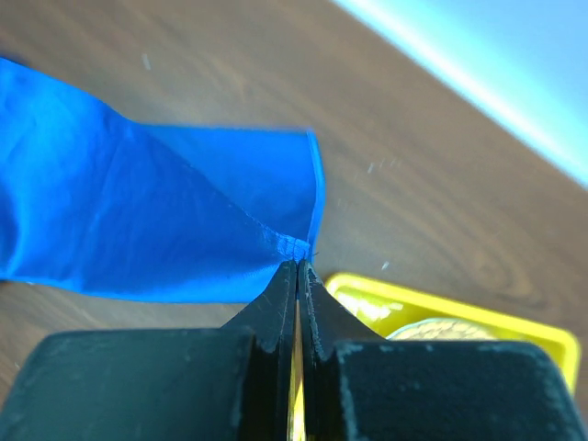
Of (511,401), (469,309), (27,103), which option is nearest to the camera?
(511,401)

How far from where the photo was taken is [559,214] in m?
0.42

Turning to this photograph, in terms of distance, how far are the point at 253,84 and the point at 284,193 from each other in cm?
13.7

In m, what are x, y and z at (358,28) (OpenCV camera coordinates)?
(0.070, -0.242, 0.440)

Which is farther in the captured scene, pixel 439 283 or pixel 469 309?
pixel 439 283

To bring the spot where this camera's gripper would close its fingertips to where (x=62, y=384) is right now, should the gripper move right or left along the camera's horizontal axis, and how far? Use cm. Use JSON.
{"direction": "left", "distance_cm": 1.9}

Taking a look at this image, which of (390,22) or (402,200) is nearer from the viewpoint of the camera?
(402,200)

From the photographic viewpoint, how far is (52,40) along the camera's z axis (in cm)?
41.8

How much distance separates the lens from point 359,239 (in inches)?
16.07

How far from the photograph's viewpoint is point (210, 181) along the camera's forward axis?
1.281 ft

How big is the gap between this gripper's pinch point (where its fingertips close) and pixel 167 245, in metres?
0.25

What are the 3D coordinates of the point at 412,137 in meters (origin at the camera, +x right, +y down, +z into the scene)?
(0.131, -0.105, 0.426)

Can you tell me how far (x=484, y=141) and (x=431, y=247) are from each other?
14.7cm

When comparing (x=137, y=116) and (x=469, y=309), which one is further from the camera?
(x=137, y=116)

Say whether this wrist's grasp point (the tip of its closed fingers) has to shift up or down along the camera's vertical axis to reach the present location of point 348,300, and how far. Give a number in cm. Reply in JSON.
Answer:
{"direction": "down", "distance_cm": 6.1}

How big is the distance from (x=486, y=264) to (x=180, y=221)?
0.34 m

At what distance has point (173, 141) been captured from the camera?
0.40m

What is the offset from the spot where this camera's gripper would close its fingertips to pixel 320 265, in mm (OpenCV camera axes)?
(22, 25, 253)

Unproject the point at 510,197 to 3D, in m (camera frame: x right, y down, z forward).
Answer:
(0.247, -0.034, 0.423)

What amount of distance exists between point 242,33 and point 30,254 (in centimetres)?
33.4

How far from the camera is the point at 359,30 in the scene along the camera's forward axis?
44.0 centimetres

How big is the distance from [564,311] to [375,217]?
0.24 metres

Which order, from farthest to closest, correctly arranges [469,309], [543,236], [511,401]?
[543,236] → [469,309] → [511,401]

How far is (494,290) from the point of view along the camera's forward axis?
40.9 centimetres

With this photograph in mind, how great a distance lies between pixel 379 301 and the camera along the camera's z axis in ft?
1.27

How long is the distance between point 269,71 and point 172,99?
119mm

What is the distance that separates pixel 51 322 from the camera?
1.250ft
